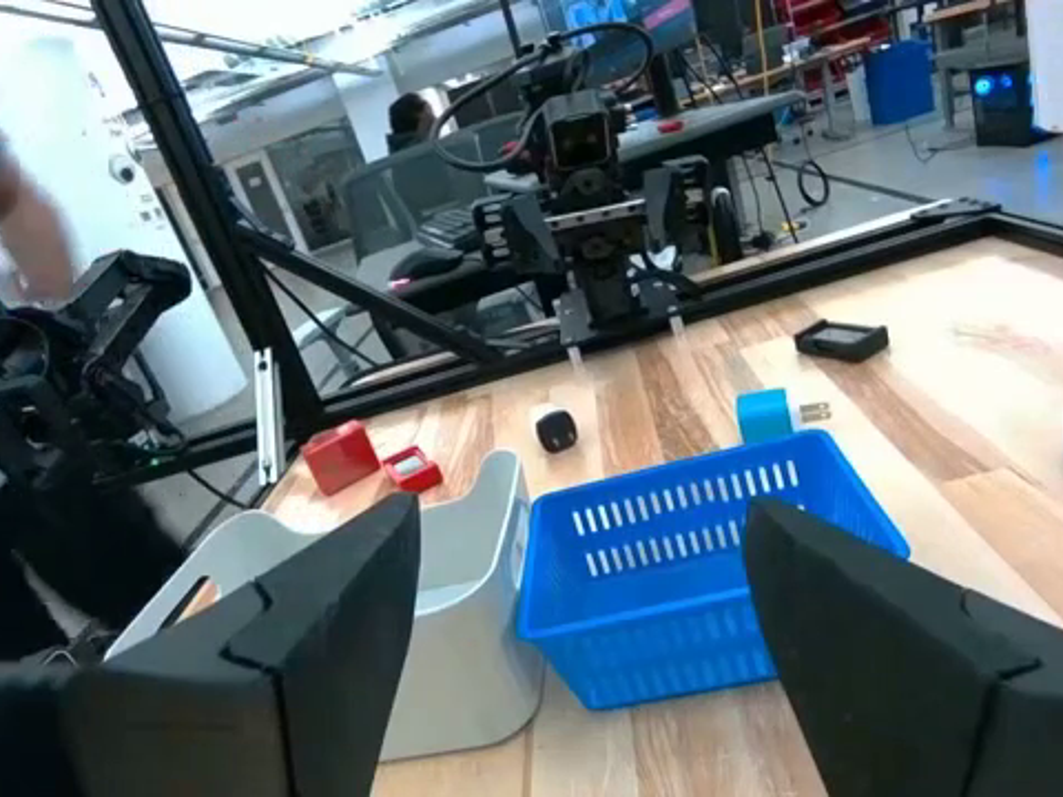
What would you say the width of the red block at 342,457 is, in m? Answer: 0.054 m
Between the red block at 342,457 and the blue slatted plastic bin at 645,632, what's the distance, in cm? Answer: 40.5 cm
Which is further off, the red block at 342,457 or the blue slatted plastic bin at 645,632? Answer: the red block
